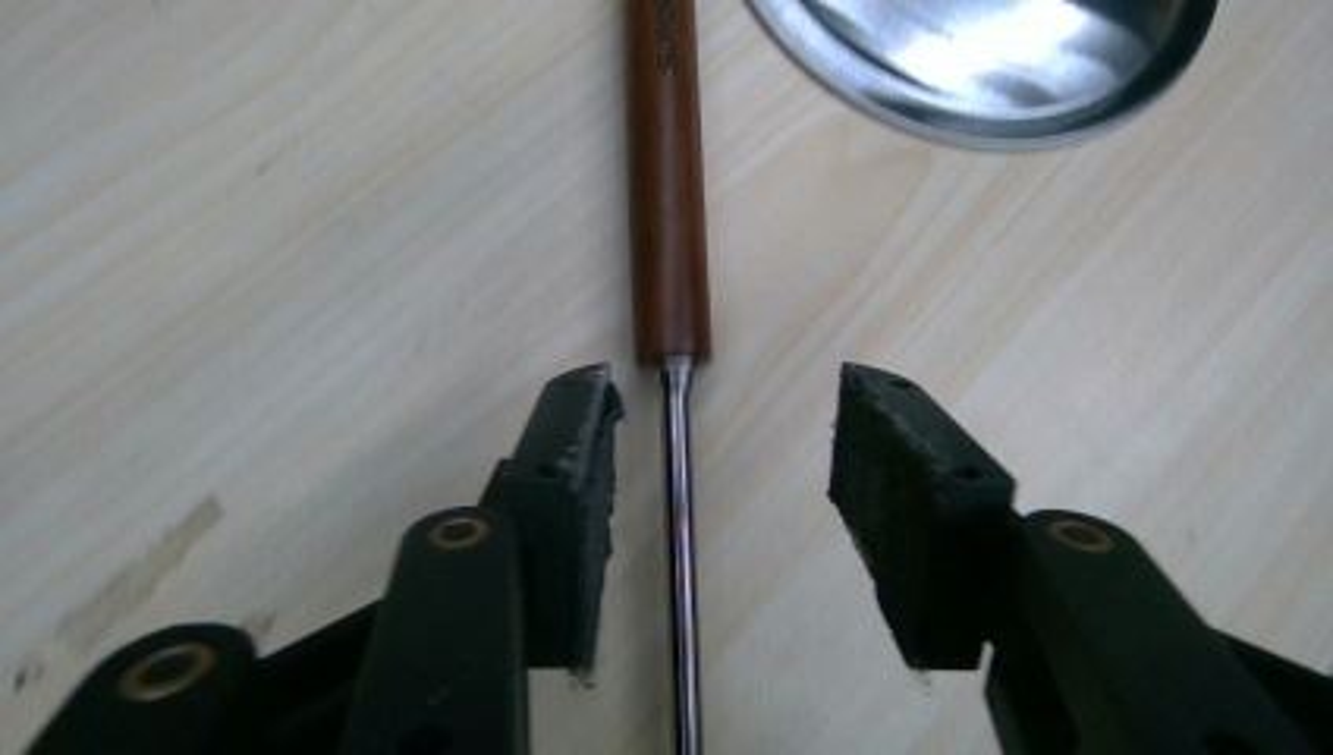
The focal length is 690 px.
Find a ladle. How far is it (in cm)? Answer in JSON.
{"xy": [998, 73], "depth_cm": 18.0}
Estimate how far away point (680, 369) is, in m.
0.152
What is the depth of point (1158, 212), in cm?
18.0
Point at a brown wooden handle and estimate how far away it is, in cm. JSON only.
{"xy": [668, 237], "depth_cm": 15.6}
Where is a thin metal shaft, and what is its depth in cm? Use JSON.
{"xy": [677, 366], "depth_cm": 15.2}
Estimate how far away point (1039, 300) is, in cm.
17.3
